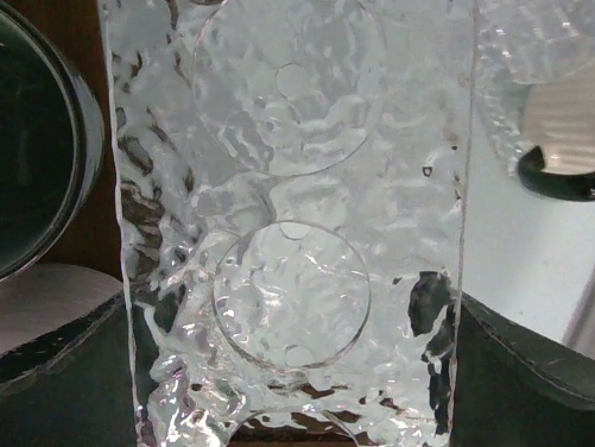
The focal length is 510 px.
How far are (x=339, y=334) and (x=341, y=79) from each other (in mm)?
48

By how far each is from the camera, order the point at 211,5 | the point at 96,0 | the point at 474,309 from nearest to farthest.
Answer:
the point at 211,5
the point at 474,309
the point at 96,0

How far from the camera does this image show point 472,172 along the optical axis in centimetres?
30.9

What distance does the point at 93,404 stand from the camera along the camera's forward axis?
3.57 inches

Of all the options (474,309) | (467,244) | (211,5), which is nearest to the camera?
(211,5)

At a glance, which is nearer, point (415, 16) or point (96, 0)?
point (415, 16)

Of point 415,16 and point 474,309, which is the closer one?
point 415,16

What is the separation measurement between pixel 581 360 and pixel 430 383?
0.028m

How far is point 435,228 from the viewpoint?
3.89 inches

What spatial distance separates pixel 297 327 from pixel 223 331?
0.014 metres

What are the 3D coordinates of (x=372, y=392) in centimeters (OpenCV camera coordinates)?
(1.5, 3.4, 10.1)

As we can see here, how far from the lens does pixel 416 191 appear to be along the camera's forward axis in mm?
97

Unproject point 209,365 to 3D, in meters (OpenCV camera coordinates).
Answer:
(-0.017, 0.028, 0.100)

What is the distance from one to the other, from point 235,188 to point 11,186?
16.6cm

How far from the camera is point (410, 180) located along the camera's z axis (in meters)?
0.096

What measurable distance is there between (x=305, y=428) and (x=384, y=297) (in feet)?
0.102

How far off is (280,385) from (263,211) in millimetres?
35

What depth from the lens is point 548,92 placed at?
277 mm

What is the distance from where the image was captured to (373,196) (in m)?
0.096

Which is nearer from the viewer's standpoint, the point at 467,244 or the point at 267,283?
the point at 267,283

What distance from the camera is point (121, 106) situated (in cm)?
9.2

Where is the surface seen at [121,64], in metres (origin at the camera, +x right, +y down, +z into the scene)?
(-0.031, -0.028, 0.091)

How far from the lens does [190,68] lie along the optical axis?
90 millimetres
